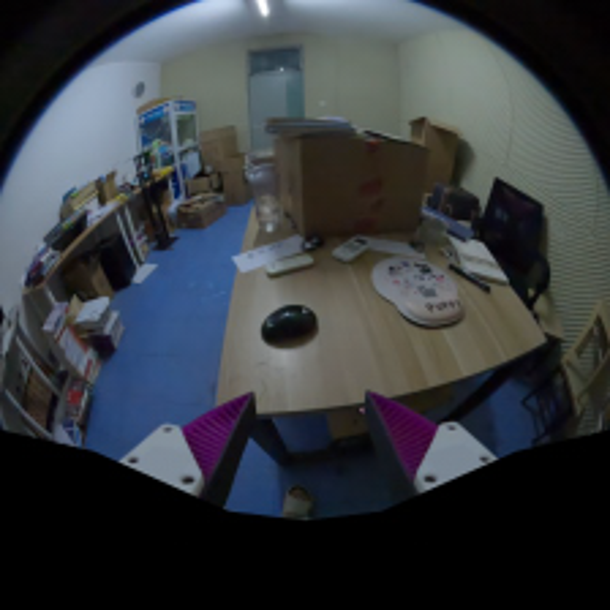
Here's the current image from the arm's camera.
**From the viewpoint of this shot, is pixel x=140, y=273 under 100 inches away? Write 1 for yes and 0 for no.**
1

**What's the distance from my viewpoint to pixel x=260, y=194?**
26.0 inches

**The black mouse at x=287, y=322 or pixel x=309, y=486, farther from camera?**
Pixel x=309, y=486

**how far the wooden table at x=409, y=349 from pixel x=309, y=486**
30.8 inches

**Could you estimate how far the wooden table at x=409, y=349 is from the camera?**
15.7 inches

